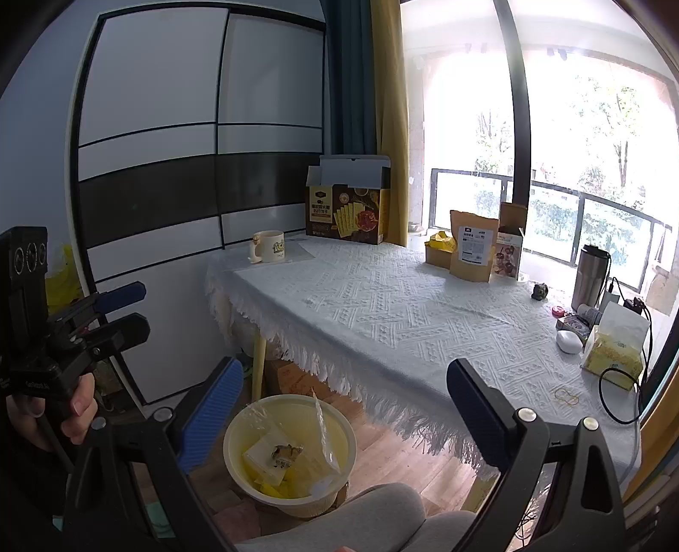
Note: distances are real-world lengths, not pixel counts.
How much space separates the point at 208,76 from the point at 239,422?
1120 mm

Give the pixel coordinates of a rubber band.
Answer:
(567, 395)

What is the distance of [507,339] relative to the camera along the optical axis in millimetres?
392

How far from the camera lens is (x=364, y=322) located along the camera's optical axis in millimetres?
478

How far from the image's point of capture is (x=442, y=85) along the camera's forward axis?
41.12 inches

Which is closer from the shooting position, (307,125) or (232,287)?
(232,287)

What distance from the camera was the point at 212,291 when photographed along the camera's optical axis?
89.6cm

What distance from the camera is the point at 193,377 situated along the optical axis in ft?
3.308

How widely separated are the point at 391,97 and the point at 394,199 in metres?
0.416

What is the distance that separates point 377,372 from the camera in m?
0.366

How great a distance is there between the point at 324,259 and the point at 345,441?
1.795ft

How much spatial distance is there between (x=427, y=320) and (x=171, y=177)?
93.0 centimetres

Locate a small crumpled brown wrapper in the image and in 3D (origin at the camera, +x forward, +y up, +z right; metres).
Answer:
(285, 452), at (0.386, -0.312, -0.098)

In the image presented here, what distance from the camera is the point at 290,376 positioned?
3.275 ft

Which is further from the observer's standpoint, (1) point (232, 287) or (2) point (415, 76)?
(2) point (415, 76)

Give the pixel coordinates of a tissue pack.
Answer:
(615, 353)

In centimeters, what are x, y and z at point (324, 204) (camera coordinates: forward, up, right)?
(103.9, 29.0, -6.2)

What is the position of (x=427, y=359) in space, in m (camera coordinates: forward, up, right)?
(0.368, -0.125, 0.132)

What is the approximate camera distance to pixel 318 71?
1007 millimetres

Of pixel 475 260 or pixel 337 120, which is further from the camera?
pixel 337 120
